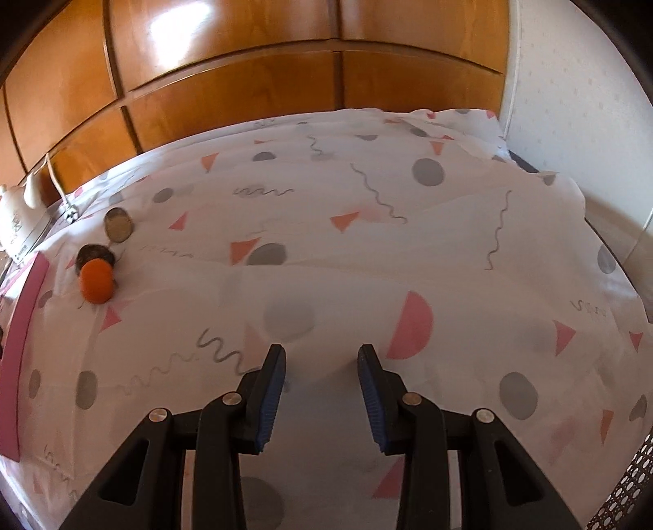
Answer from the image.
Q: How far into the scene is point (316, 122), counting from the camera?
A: 349 mm.
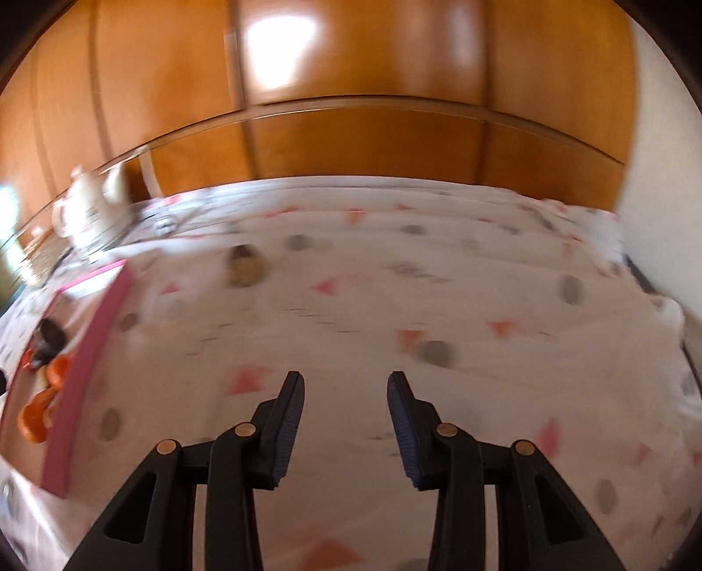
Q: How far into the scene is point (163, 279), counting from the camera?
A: 271 mm.
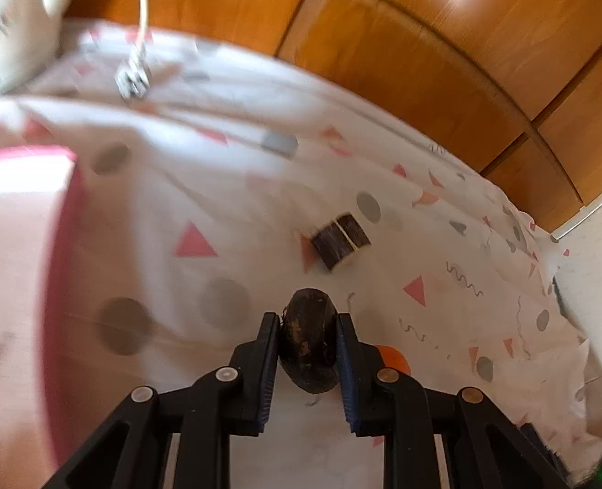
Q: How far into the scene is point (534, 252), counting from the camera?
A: 410 mm.
